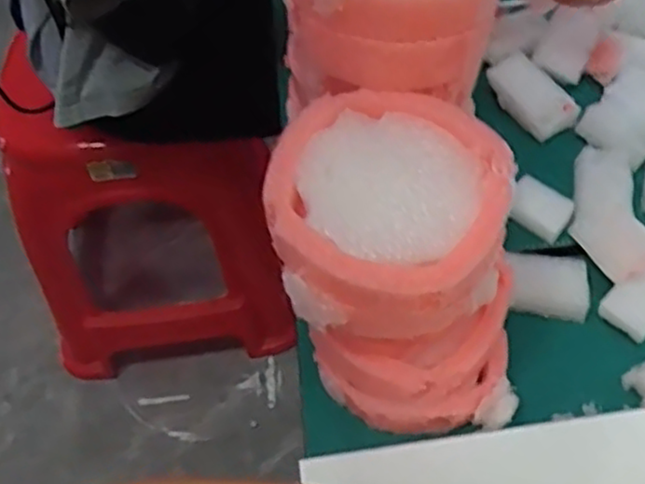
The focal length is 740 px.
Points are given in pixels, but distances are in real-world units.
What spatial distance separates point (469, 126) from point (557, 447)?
166 mm

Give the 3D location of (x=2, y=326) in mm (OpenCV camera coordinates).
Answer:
(-516, 136, 1259)

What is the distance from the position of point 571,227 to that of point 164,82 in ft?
1.60

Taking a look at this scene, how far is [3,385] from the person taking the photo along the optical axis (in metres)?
1.22

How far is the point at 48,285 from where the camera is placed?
1093 millimetres

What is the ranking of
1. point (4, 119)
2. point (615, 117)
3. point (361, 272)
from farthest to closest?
point (4, 119), point (615, 117), point (361, 272)

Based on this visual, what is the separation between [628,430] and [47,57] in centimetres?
70.0

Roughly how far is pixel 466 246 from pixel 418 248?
0.02m

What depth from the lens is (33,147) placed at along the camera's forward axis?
2.993 feet

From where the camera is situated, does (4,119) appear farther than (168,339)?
No

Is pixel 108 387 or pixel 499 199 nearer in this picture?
pixel 499 199

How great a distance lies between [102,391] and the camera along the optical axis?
1228 mm

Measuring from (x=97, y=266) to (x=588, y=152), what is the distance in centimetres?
110.1

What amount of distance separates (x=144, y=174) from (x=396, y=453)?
0.62m

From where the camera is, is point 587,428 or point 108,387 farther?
point 108,387

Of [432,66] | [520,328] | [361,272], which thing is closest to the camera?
[361,272]

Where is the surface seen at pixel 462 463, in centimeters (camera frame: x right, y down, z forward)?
(6.9, 10.9, 36.2)

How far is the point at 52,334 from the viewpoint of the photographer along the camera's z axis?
124.3 cm

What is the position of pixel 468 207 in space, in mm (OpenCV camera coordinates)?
(60, -14, 298)

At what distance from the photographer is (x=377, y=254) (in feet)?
0.94

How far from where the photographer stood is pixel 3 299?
1.30 metres

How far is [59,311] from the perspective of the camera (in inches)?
44.35

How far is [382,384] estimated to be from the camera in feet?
1.16
